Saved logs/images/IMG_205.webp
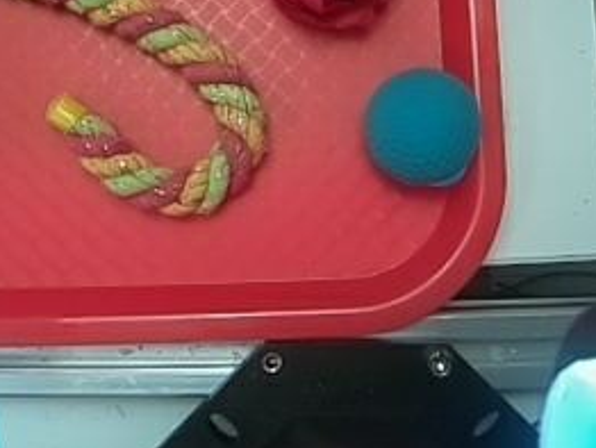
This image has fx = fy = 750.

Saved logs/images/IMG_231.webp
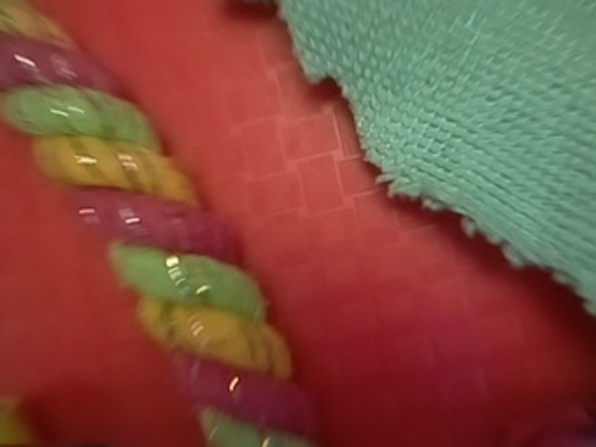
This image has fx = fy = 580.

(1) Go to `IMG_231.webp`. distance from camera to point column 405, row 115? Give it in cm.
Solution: 10.8 cm
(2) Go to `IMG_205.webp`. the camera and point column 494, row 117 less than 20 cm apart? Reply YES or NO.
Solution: NO
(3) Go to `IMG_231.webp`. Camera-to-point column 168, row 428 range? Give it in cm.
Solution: 11.6 cm
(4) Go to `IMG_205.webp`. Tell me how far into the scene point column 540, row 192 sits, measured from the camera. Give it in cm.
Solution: 30.7 cm
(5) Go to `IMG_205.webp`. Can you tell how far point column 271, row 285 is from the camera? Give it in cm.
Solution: 30.0 cm
